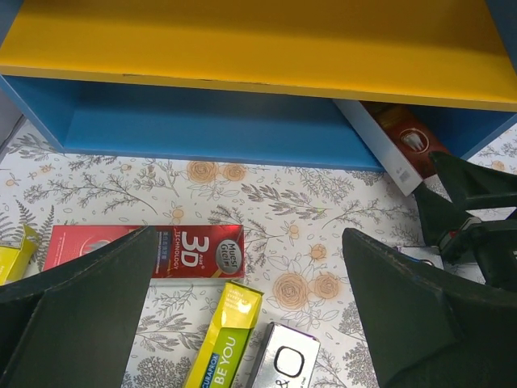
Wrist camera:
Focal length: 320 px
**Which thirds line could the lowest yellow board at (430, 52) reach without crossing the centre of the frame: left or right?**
Right.

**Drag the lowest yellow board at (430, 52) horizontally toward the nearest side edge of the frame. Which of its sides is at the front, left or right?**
Right.

